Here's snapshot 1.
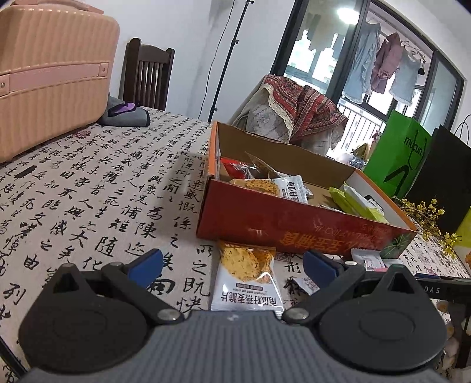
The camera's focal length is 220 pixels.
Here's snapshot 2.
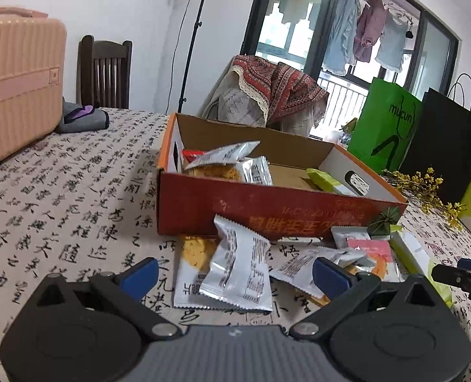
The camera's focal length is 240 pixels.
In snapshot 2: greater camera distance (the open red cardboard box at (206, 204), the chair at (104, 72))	chair
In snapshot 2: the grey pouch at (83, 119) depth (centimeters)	44.1
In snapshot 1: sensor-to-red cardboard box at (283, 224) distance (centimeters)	21.3
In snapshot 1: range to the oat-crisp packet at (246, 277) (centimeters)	18.3
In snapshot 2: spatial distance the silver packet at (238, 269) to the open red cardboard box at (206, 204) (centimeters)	6.6
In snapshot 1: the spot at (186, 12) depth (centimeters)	88.7
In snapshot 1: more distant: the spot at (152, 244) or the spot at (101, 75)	spot at (101, 75)
